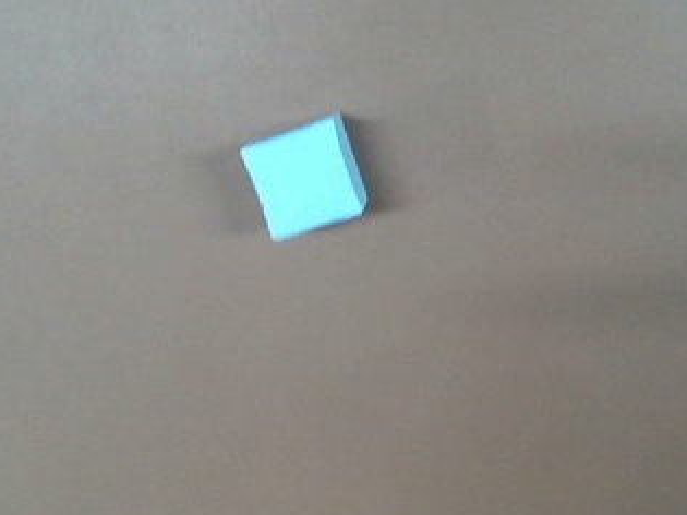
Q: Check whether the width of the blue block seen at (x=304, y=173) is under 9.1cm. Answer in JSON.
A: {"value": true}
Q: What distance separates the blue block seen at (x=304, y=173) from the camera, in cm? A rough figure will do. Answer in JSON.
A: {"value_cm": 51}
